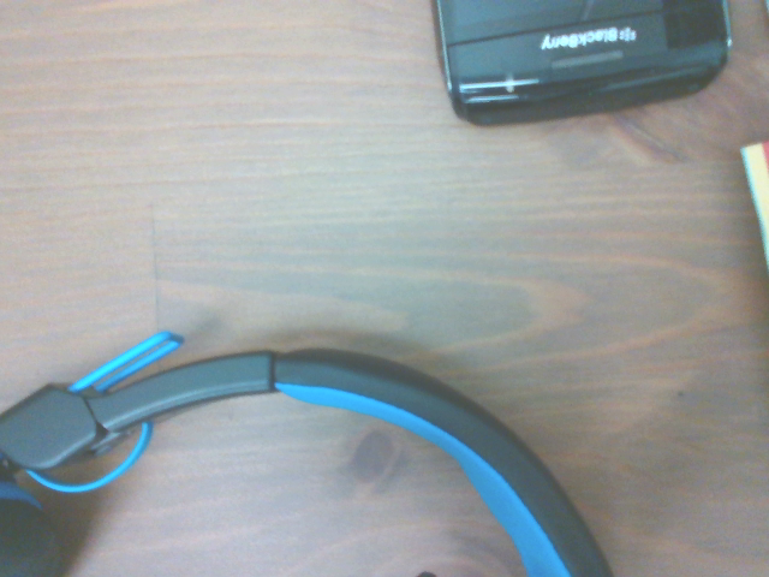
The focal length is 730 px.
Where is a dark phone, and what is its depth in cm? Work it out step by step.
Pixel: (524, 60)
Opposite edges: (442, 61), (726, 61)
Apparent size = 726 - 442 = 284 px
Real size ~ 5.8 cm
Depth = focal length * real size / apparent size = 730 * 5.8 / 284 = 14.9 cm
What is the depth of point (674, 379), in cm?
16.2
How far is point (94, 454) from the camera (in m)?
0.149
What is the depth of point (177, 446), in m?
0.173
